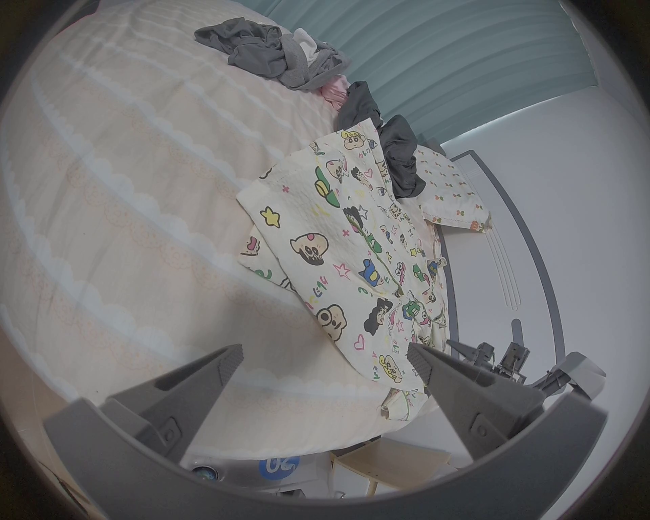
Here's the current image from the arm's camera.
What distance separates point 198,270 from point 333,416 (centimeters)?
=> 20.3 centimeters
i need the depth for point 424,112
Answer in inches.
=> 41.2 inches
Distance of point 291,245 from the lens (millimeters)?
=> 166 millimeters
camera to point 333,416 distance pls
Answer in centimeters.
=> 15.6 centimeters
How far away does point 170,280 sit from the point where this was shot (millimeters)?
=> 100 millimeters
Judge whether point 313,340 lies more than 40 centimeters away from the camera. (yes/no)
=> no
